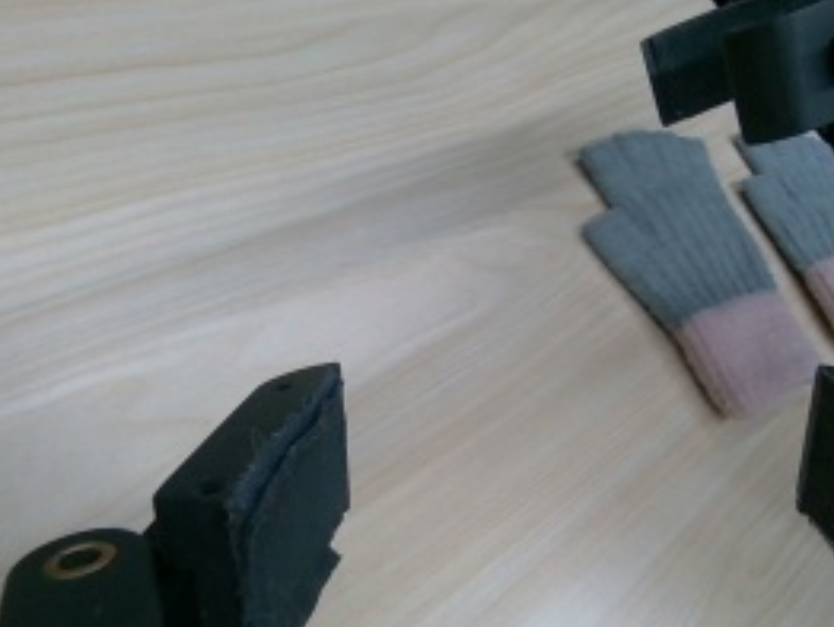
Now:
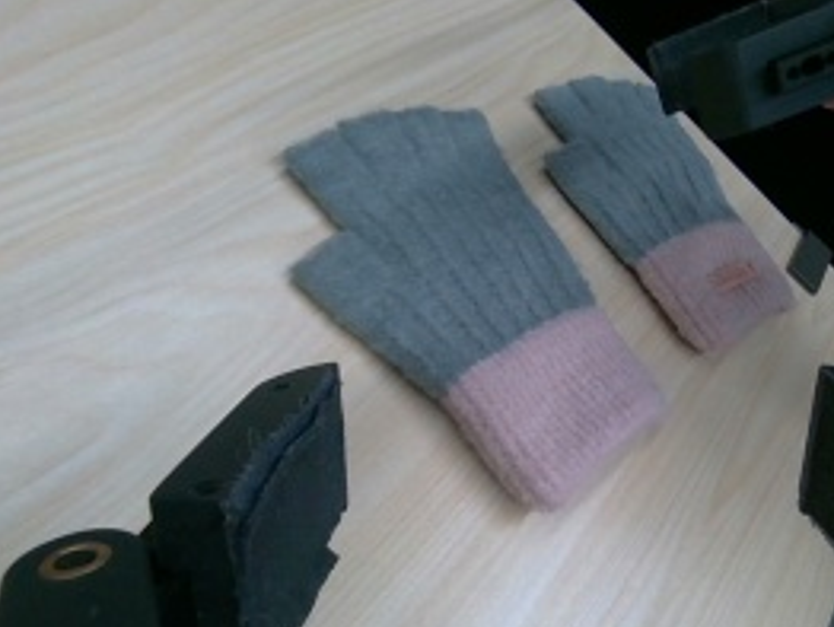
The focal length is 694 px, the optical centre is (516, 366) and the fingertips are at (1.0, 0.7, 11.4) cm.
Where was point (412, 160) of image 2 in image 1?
[658, 168]
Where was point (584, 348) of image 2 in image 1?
[770, 318]
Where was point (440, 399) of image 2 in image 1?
[674, 330]
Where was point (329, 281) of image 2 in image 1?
[606, 239]
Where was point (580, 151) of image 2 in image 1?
[769, 181]
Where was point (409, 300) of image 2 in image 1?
[657, 261]
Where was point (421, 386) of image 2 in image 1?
[661, 320]
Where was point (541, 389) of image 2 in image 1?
[743, 337]
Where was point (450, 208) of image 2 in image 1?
[683, 205]
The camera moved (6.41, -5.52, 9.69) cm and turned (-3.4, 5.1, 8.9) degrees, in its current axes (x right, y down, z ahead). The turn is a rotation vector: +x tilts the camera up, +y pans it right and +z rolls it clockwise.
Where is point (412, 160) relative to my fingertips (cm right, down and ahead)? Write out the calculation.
Match in image 1: (658, 168)
Lens distortion: small
Corrected for the turn = (658, 168) rotated by (3.4, -5.1, -8.9) degrees = (561, 110)
Disparity in x = 561 − 412 = 149 px
Pixels from centre = 561 − 516 = 45 px
Depth = (focal length × move right − pixels from centre × move ahead) ÷ disparity = (694 × 6.41 − 45 × 9.69) ÷ 149 = (4448.54 − 436.05) ÷ 149 = 4012.49 ÷ 149 = 26.9 cm
Right of the camera = (x − centre x) × depth ÷ focal length = (412 − 516) × 26.9 ÷ 694 = -4.0 cm
Down from the camera = (y − centre y) × depth ÷ focal length = (160 − 366) × 26.9 ÷ 694 = -8.0 cm
From the fingertips = (right, down, depth) − fingertips = (-4.0, -8.0, 26.9) − (1.0, 0.7, 11.4) = (-5.0, -8.7, 15.5) cm
If I closed now, would that point be between the fingertips? no
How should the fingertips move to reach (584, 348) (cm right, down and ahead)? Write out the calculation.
Match in image 1: (770, 318)
Lens distortion: small
Corrected for the turn = (770, 318) rotated by (3.4, -5.1, -8.9) degrees = (690, 245)
Disparity in x = 690 − 584 = 106 px
Pixels from centre = 690 − 516 = 174 px
Depth = (focal length × move right − pixels from centre × move ahead) ÷ disparity = (694 × 6.41 − 174 × 9.69) ÷ 106 = (4448.54 − 1686.06) ÷ 106 = 2762.48 ÷ 106 = 26.1 cm
Right of the camera = (x − centre x) × depth ÷ focal length = (584 − 516) × 26.1 ÷ 694 = 2.6 cm
Down from the camera = (y − centre y) × depth ÷ focal length = (348 − 366) × 26.1 ÷ 694 = -0.7 cm
From the fingertips = (right, down, depth) − fingertips = (2.6, -0.7, 26.1) − (1.0, 0.7, 11.4) = (1.6, -1.4, 14.7) cm
If I closed now, would that point be between the fingertips? no
